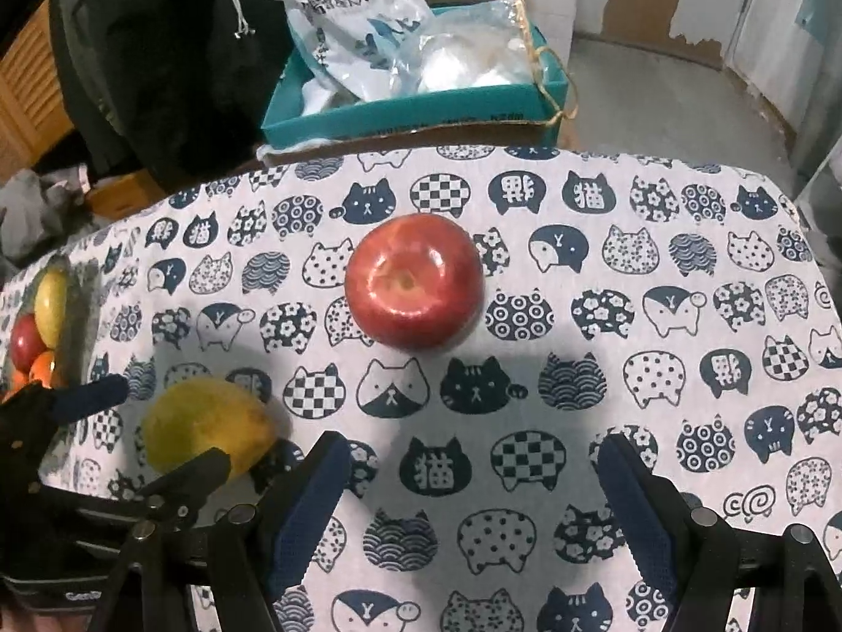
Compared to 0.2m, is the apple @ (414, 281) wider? No.
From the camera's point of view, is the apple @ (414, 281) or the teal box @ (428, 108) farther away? The teal box.
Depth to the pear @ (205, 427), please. 14.8cm.
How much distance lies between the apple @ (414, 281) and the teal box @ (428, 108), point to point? 28.0cm.
